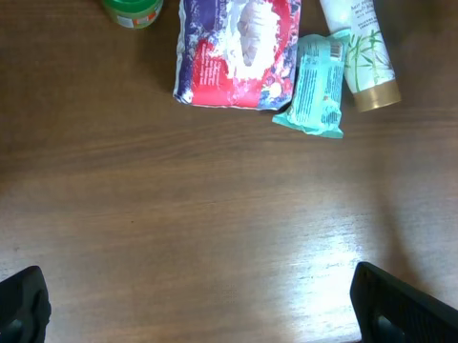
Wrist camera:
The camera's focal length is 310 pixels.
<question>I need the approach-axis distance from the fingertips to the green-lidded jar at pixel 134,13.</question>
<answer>25.9 cm</answer>
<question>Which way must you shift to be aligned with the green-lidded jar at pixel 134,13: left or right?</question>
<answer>Left</answer>
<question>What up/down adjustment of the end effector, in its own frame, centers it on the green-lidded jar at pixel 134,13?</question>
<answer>7.9 cm up</answer>
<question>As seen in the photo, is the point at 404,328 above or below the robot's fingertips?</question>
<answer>Below</answer>
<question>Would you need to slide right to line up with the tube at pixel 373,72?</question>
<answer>Yes</answer>
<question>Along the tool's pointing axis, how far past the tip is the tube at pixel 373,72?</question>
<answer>29.7 cm</answer>
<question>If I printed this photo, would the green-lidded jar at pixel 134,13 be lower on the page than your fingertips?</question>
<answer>No</answer>
